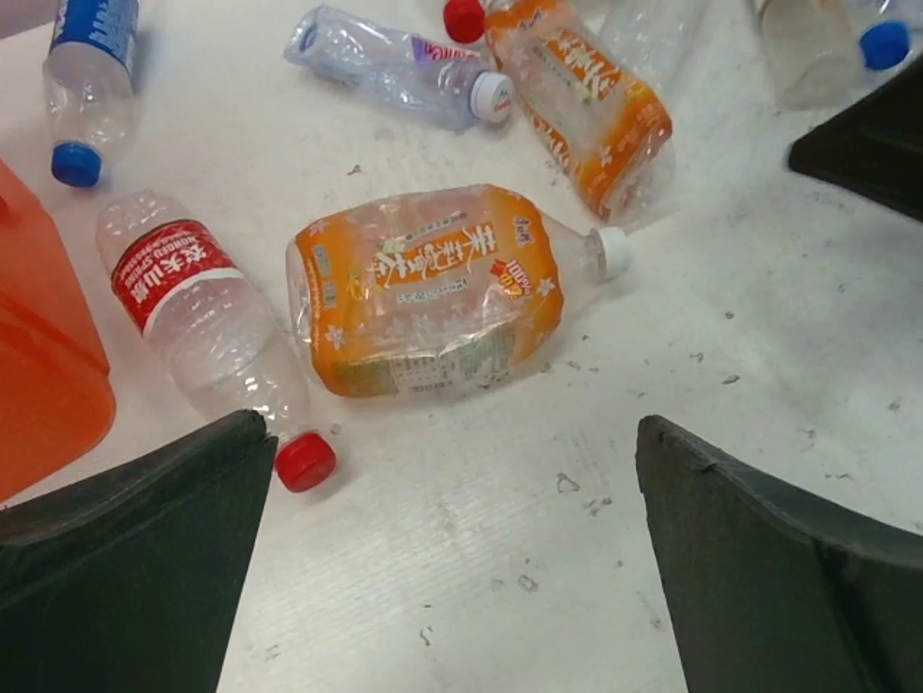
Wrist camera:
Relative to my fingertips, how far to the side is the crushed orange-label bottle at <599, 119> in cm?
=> right by 8.2
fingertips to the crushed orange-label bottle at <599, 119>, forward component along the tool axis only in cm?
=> 28.2
